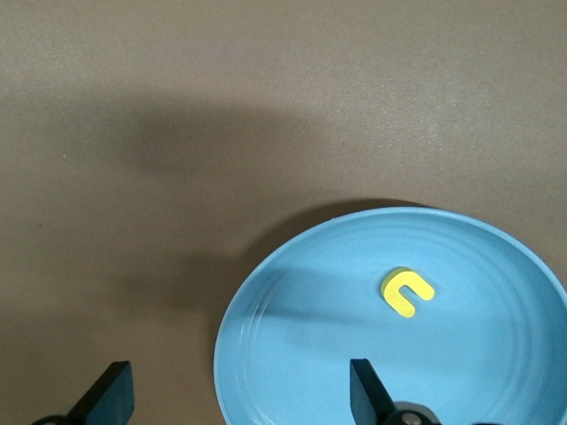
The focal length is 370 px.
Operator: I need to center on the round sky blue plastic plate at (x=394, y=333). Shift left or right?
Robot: Right
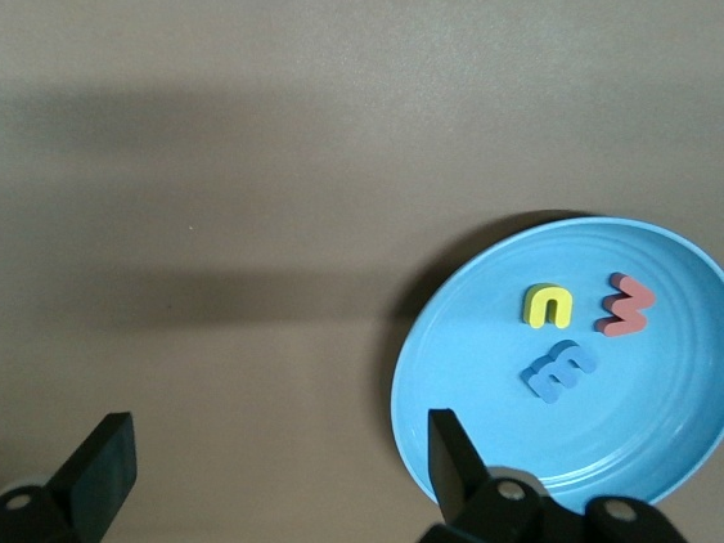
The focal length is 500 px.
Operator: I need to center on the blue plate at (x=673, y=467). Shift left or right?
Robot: Right
